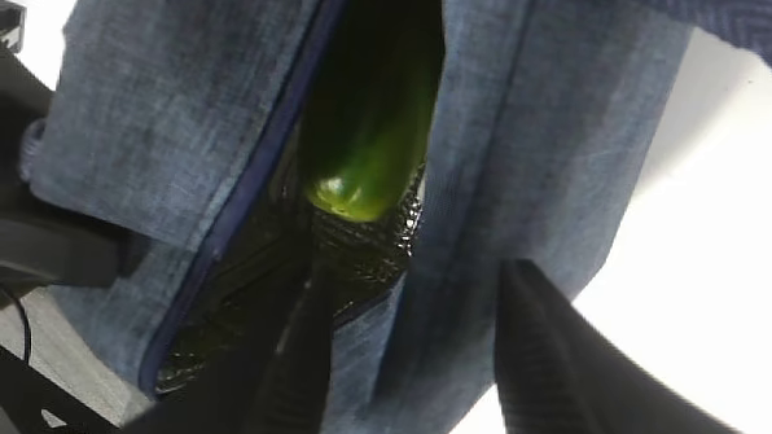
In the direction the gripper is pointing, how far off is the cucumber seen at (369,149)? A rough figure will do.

10 centimetres

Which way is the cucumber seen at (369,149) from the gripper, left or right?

Left

